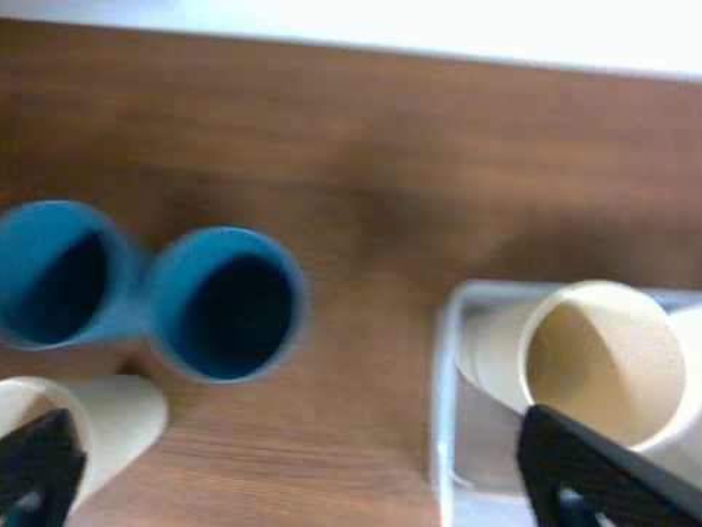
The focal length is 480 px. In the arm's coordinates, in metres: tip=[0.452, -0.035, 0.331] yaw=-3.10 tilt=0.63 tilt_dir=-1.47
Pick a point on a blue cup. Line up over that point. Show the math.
Blue cup: at (57, 275)
Spot straight below the gripper: (318, 368)
Error right in the image: about -0.196 m
Error up in the image: about 0.069 m
Image right, in the arm's axes = (cos(yaw), sin(yaw)) = (cos(-3.10), sin(-3.10)) = (-0.999, -0.042)
Image up, in the arm's axes = (-sin(yaw), cos(yaw)) = (0.042, -0.999)
Move = error right * image right + error up * image up = -0.196 * (-0.999, -0.042) + 0.069 * (0.042, -0.999) = (0.199, -0.061) m
Target = tip + move = (0.452, -0.035) + (0.199, -0.061) = (0.651, -0.096) m
Distance to move = sqrt(0.199^2 + (-0.061)^2) = 0.208 m
Already lined up (within 0.02 m)? 0.208 >= 0.02, so no
